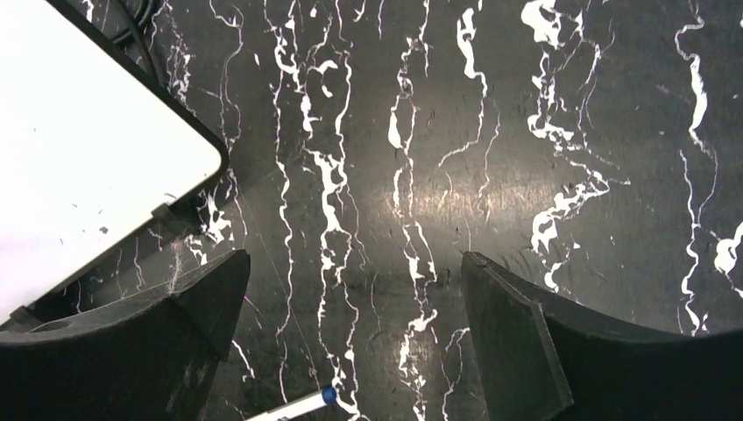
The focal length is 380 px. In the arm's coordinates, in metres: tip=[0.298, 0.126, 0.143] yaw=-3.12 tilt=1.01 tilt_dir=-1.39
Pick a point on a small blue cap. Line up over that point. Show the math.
Small blue cap: pixel (329, 390)
Where the gripper would land: (403, 258)
Offset right in the image ≈ -0.056 m
Offset up in the image ≈ -0.095 m
Image right, in the arm's axes = (cos(yaw), sin(yaw)) = (cos(-3.12), sin(-3.12)) = (-1.000, -0.022)
Image up, in the arm's axes = (-sin(yaw), cos(yaw)) = (0.022, -1.000)
Move = offset right × image right + offset up × image up = -0.056 × (-1.000, -0.022) + (-0.095) × (0.022, -1.000) = (0.054, 0.096) m
Target = tip + move = (0.298, 0.126) + (0.054, 0.096) = (0.352, 0.222) m
Length of the move = √(0.054² + 0.096²) = 0.110 m
Already lined up (within 0.02 m)? 0.110 ≥ 0.02, so no
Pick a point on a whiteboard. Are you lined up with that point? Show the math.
Whiteboard: pixel (104, 155)
Where the gripper would land: (403, 258)
Offset right in the image ≈ -0.184 m
Offset up in the image ≈ 0.069 m
Image right, in the arm's axes = (cos(yaw), sin(yaw)) = (cos(-3.12), sin(-3.12)) = (-1.000, -0.022)
Image up, in the arm's axes = (-sin(yaw), cos(yaw)) = (0.022, -1.000)
Move = offset right × image right + offset up × image up = -0.184 × (-1.000, -0.022) + 0.069 × (0.022, -1.000) = (0.186, -0.065) m
Target = tip + move = (0.298, 0.126) + (0.186, -0.065) = (0.484, 0.061) m
Length of the move = √(0.186² + (-0.065)²) = 0.197 m
Lined up (within 0.02 m)? 0.197 ≥ 0.02, so no
